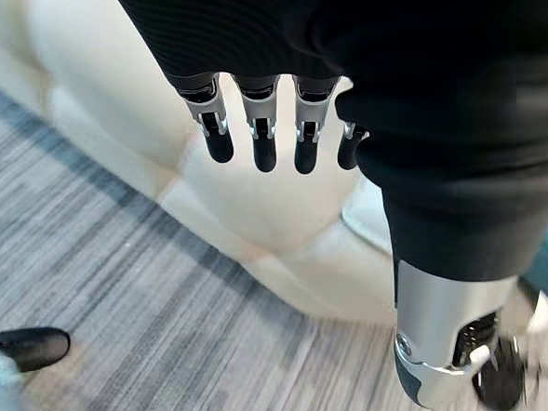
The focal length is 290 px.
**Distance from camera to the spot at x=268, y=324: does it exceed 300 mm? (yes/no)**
yes

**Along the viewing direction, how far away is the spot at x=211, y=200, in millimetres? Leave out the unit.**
431

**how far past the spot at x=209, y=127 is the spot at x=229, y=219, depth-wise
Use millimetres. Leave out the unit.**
302

